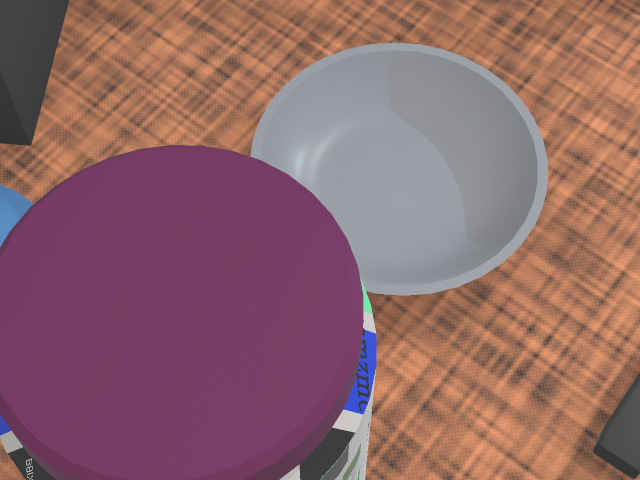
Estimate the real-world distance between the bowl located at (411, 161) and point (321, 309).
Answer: Measured point to point, the bowl located at (411, 161) and point (321, 309) are 6.1 in apart.
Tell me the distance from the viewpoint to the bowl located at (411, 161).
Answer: The camera sees the bowl located at (411, 161) at a depth of 14.1 in.
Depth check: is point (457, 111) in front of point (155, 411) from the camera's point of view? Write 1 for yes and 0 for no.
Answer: 0
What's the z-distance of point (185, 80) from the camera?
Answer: The distance between the lens and point (185, 80) is 14.8 in.
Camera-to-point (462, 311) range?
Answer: Looking through the camera, point (462, 311) is about 13.3 in away.
